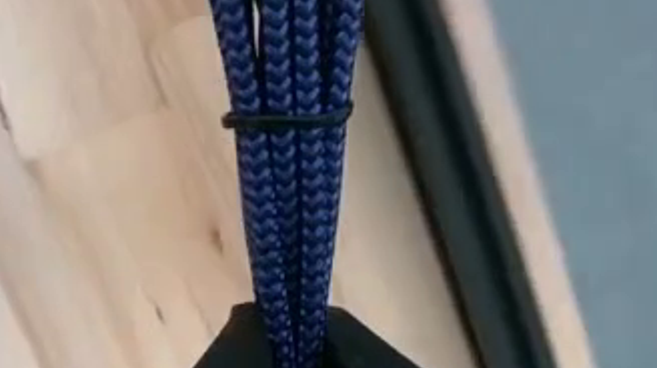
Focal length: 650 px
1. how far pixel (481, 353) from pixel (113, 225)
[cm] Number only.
13.5
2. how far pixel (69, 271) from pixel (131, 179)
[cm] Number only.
3.6
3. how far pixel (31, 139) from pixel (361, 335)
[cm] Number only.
14.0
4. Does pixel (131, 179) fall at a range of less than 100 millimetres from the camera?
no
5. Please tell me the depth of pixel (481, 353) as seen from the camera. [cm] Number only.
23.6
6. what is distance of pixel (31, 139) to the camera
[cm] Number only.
19.0
